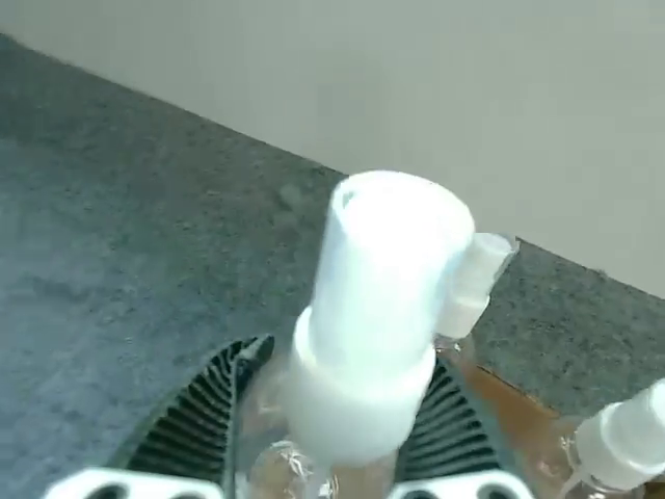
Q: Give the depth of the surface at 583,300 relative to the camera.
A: 12.8 inches
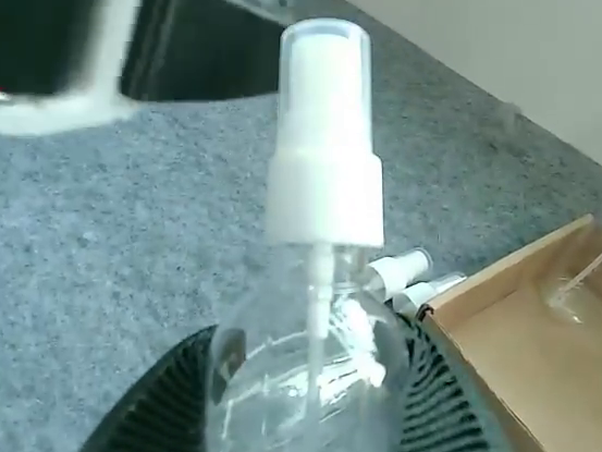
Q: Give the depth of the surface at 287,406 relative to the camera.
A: 3.4 inches
